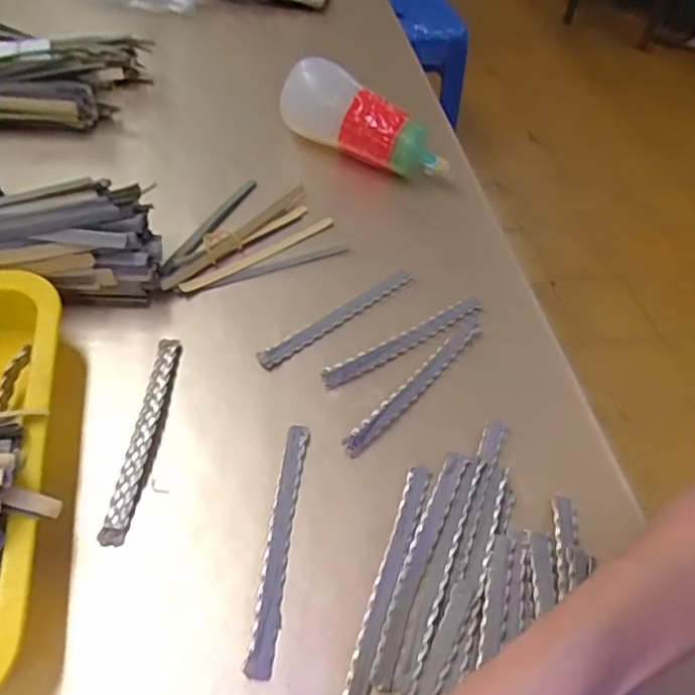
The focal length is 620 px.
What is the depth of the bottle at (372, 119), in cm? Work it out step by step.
Endpoints: (283, 84), (449, 168)
Actual size ≈ 16.3 cm
Size in the image = √((449 - 283)² + (168 - 84)²) = 186 px
Distance from the camera = focal length · actual size / size in the image = 620 · 16.3 / 186 = 54.3 cm
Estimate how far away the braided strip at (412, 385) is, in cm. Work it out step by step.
Endpoints: (347, 452), (480, 321)
Actual size ≈ 12.5 cm
Size in the image = √((480 - 347)² + (452 - 321)²) = 187 px
Distance from the camera = focal length · actual size / size in the image = 620 · 12.5 / 187 = 41.4 cm
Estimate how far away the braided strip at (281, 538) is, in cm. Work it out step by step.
Endpoints: (303, 426), (255, 680)
Actual size ≈ 14.3 cm
Size in the image = √((303 - 255)² + (680 - 426)²) = 258 px
Distance from the camera = focal length · actual size / size in the image = 620 · 14.3 / 258 = 34.4 cm
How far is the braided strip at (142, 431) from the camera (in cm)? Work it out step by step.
Endpoints: (176, 339), (110, 546)
Actual size ≈ 13.1 cm
Size in the image = √((176 - 110)² + (546 - 339)²) = 217 px
Distance from the camera = focal length · actual size / size in the image = 620 · 13.1 / 217 = 37.4 cm
